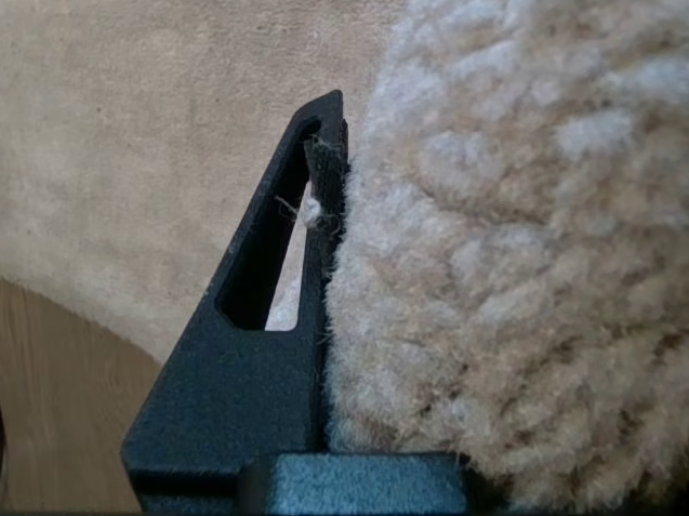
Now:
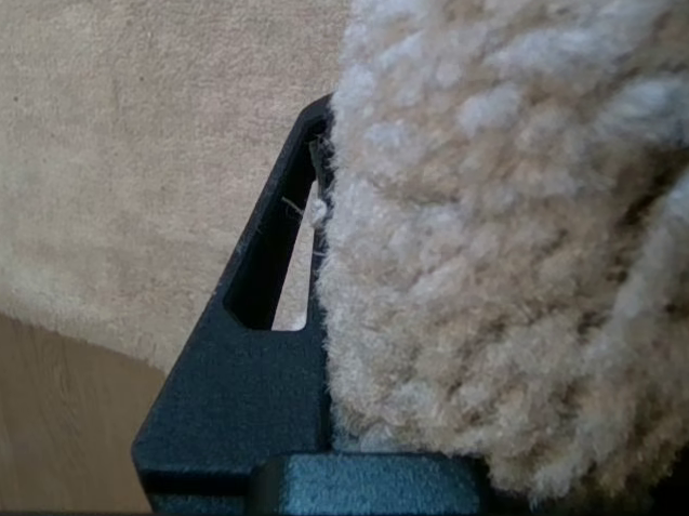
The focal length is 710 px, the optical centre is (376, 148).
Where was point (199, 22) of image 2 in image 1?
[274, 53]
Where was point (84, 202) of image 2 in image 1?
[152, 208]
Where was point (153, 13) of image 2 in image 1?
[233, 43]
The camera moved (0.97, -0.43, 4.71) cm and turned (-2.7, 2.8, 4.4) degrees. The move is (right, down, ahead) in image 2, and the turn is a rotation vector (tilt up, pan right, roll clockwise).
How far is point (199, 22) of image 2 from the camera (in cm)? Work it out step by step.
Same point in image 1: (274, 53)
Lens distortion: small
Without the rotation = (274, 53) rotated by (2.7, -2.8, -4.4) degrees = (229, 27)
Disparity in x = 229 − 199 = 30 px
Pixels from centre = 229 − 376 = -147 px
Depth = (focal length × move right − pixels from centre × move ahead) ÷ disparity = (710 × 0.97 − (-147) × 4.71) ÷ 30 = (688.7 − (-692.37)) ÷ 30 = 1381.07 ÷ 30 = 46.0 cm
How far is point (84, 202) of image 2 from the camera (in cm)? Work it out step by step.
Same point in image 1: (152, 208)
Lens distortion: small
Without the rotation = (152, 208) rotated by (2.7, -2.8, -4.4) degrees = (118, 194)
Disparity in x = 118 − 84 = 34 px
Pixels from centre = 118 − 376 = -258 px
Depth = (focal length × move right − pixels from centre × move ahead) ÷ disparity = (710 × 0.97 − (-258) × 4.71) ÷ 34 = (688.7 − (-1215.18)) ÷ 34 = 1903.88 ÷ 34 = 56.0 cm
